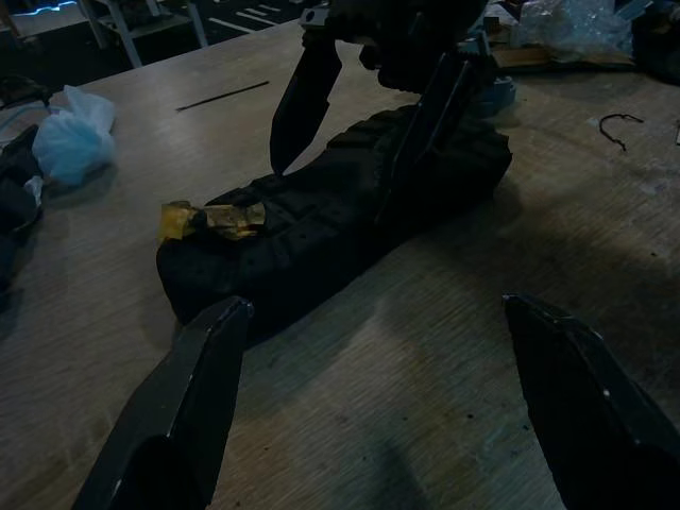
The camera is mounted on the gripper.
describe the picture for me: In a dim workspace, a second gripper reaches over a dark shoe lying sole up on a wooden table, with the camera's own gripper fingers in the foreground.
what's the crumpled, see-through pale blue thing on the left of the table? a plastic bag
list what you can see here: A wooden table with a dark shoe lying sole up, a yellow scrap, crumpled plastic, a thin dark rod, a small curved wire-like piece and robot gripper fingers.
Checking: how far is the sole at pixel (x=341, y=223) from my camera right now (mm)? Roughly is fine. around 199mm
